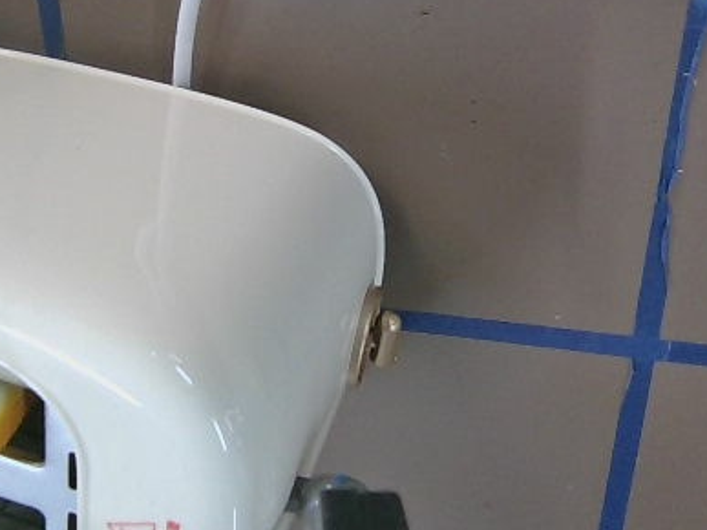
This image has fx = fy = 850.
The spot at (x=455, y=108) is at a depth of 0.32 meters.
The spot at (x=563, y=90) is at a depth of 0.31 meters.
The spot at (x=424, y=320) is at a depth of 0.37 meters.
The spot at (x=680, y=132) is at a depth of 0.31 meters.
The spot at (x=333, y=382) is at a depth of 0.28 meters.
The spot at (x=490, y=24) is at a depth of 0.30 meters.
